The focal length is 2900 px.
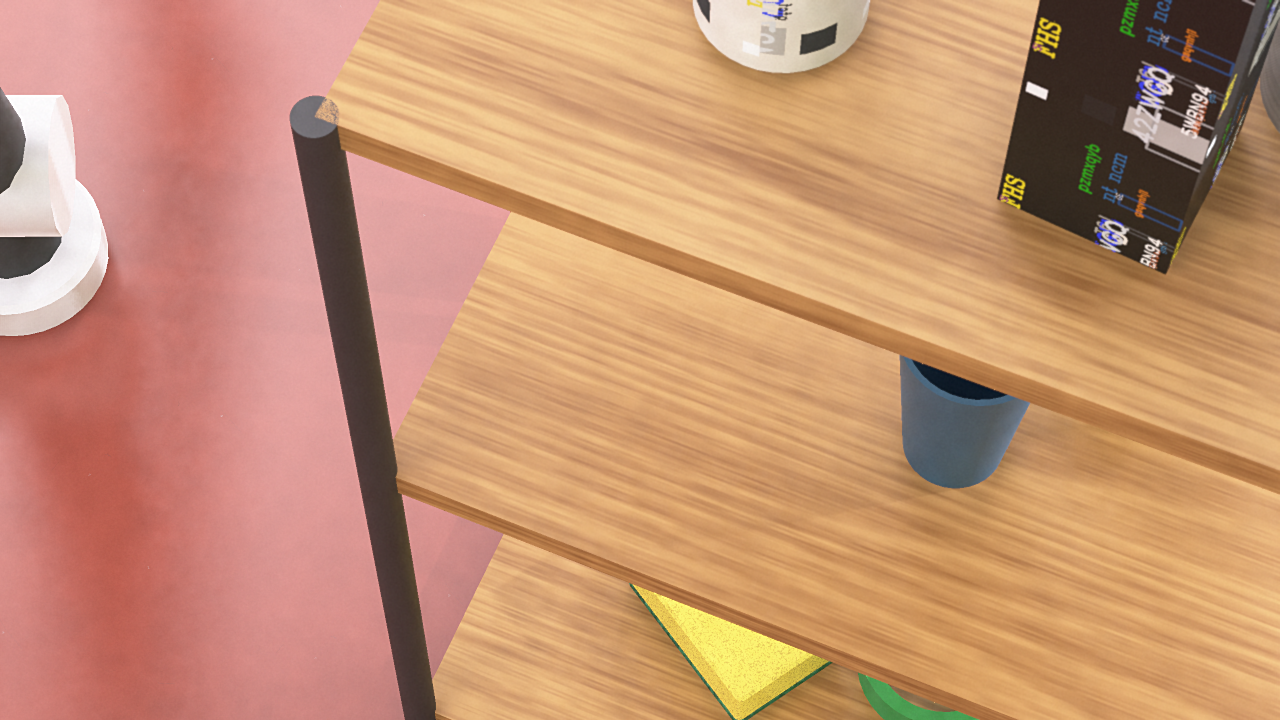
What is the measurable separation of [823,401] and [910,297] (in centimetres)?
32.9

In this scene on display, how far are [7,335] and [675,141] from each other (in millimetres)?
787

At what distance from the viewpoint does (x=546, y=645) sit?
1.661m

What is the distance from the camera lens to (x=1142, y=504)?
4.475ft

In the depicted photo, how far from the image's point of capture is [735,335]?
1406mm

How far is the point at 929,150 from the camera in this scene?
1093 mm

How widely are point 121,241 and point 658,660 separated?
0.440 m

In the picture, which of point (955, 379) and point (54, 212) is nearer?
point (955, 379)

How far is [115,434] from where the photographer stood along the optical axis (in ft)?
5.719

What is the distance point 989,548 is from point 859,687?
1.033 ft

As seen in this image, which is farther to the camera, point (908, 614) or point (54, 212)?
point (54, 212)

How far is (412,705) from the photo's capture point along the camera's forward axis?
1617 mm

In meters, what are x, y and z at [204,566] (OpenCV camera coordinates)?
(-0.256, 0.121, 1.703)

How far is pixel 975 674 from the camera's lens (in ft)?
4.343

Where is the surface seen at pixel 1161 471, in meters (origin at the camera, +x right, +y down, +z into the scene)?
(0.247, 0.053, 1.372)

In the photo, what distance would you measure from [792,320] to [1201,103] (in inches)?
18.06

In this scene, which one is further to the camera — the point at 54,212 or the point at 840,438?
the point at 54,212

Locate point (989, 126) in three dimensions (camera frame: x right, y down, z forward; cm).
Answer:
(13.2, -8.8, 109.8)

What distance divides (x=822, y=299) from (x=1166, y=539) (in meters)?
0.360

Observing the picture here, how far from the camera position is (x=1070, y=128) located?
40.18 inches

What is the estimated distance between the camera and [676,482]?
1369mm
